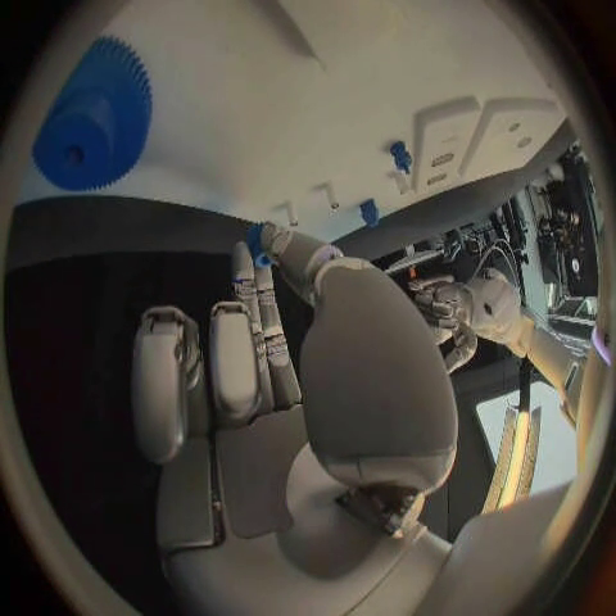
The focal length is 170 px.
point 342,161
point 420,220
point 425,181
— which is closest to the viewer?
point 342,161

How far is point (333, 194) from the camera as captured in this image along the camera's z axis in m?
0.14

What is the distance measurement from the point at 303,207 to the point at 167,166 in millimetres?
128

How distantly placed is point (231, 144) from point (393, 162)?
0.450 ft

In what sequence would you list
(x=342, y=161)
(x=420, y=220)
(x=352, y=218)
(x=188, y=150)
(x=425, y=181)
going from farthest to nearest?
(x=420, y=220), (x=352, y=218), (x=425, y=181), (x=342, y=161), (x=188, y=150)

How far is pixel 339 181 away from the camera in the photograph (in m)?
0.14

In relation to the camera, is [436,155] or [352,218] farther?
[352,218]

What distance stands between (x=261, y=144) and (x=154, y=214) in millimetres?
98

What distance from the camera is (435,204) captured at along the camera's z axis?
232mm

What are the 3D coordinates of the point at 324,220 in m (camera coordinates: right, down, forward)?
(0.026, -0.092, 0.213)

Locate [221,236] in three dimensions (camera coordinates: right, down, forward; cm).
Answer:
(-9.4, -6.6, 17.9)

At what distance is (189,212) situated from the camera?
4.70 inches

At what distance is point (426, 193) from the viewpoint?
0.601ft

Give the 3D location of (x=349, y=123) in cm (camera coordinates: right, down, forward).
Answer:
(2.9, -9.3, 8.3)

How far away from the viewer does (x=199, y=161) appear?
77 millimetres

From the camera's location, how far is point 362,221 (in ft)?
0.81

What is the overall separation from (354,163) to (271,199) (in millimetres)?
76

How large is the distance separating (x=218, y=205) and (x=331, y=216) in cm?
13.7

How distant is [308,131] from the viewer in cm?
8.4

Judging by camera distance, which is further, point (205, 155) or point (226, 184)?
point (226, 184)

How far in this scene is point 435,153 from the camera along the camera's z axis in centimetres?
10.3

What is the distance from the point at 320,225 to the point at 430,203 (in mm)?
200
